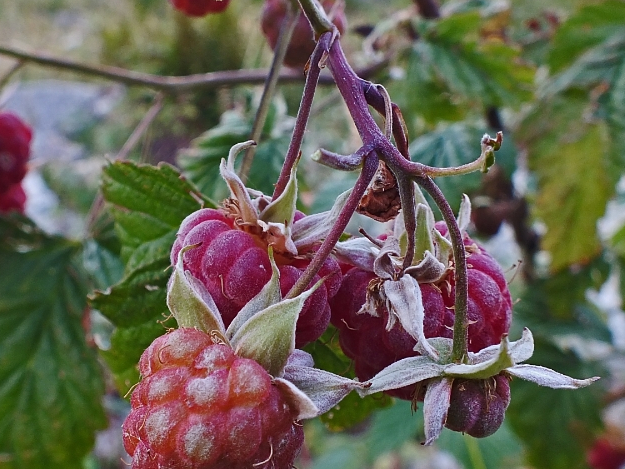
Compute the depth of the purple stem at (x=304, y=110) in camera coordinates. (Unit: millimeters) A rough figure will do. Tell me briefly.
I'd estimate 74 mm.
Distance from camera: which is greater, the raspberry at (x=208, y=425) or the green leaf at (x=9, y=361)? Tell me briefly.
I think the green leaf.
